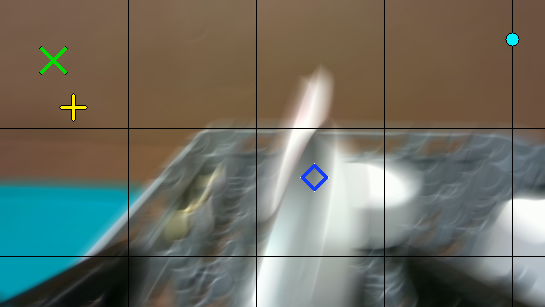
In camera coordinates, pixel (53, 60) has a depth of 25.7 inches.
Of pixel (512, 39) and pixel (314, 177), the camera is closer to pixel (314, 177).
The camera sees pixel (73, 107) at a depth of 27.4 inches.
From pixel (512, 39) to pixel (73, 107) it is 37.8 inches.
